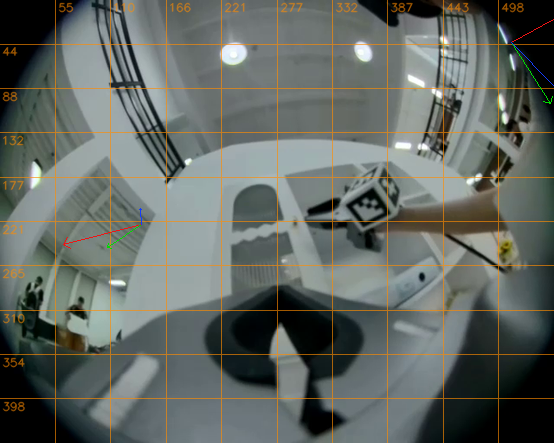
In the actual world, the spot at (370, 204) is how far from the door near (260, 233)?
about 30.5cm

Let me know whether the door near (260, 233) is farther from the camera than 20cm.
yes

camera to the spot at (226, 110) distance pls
about 319.0cm

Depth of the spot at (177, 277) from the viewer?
about 60.5cm

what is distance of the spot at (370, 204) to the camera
about 16.8cm

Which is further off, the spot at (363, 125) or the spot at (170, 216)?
the spot at (363, 125)

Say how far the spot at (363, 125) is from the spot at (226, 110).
about 498.7cm

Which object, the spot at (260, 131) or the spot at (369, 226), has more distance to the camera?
the spot at (260, 131)

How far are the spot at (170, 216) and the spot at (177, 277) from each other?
about 67.1cm

